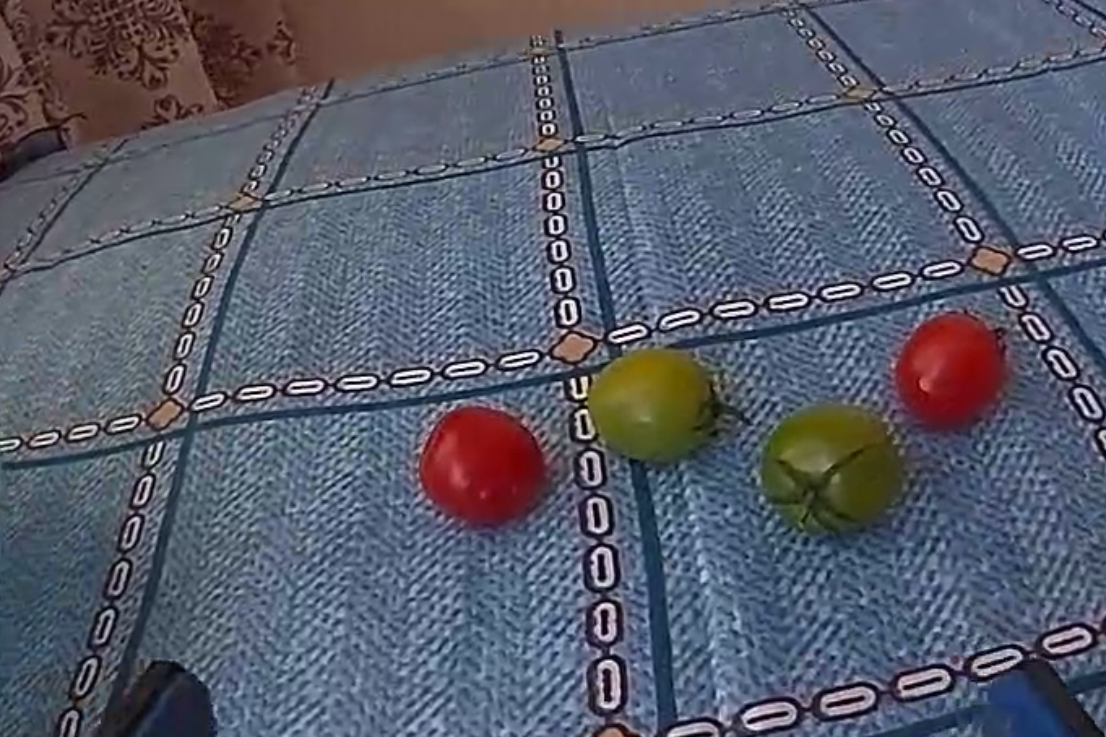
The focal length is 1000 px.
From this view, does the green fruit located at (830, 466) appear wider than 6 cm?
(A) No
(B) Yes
(A) No
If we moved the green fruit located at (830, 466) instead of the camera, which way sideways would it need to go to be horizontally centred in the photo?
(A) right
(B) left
(B) left
